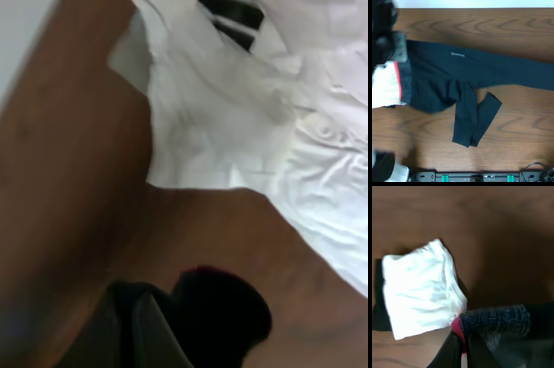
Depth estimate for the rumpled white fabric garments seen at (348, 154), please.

I'd say 34.1cm.

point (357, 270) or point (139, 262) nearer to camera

Pretty sure it's point (357, 270).

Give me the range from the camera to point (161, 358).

Depth: 6.1cm.

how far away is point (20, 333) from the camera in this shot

52.3cm, roughly.

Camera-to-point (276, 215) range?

38.6cm, roughly.

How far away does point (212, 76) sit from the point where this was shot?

I'd say 38.5cm.

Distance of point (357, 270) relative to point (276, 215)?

Roughly 8.4cm.

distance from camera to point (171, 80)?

Close to 41.0cm.

